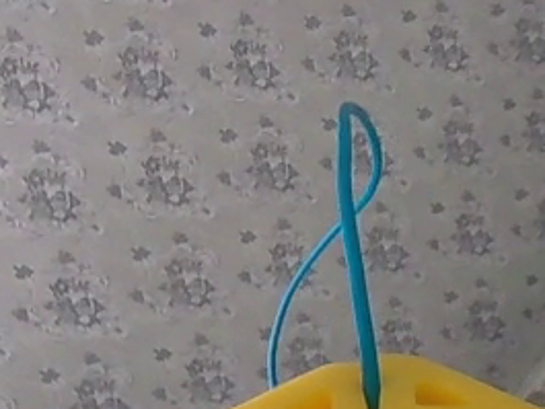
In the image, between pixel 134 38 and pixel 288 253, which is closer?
pixel 134 38

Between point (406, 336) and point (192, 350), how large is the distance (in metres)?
0.19

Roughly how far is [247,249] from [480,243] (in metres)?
0.22

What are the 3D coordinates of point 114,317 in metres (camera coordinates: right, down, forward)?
(-0.123, 0.087, 0.670)

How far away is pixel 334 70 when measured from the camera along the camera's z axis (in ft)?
2.19

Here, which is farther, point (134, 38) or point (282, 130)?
point (282, 130)

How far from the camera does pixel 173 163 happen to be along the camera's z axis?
2.143 ft

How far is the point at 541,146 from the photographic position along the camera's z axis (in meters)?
0.73

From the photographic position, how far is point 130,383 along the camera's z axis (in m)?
0.69

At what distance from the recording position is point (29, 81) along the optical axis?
61.3 centimetres

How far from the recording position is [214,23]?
63.6cm

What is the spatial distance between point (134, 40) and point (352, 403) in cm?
57.3

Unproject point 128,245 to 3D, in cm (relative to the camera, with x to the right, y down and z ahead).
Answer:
(-11.2, 3.0, 66.0)

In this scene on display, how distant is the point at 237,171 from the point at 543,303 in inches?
13.13

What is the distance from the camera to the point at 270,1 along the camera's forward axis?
2.105ft

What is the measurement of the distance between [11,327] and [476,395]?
24.22 inches

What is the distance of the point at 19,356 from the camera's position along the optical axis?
660mm

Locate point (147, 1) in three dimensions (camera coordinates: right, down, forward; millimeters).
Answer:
(-96, -158, 620)

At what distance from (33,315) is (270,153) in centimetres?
22.0

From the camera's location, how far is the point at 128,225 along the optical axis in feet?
2.15
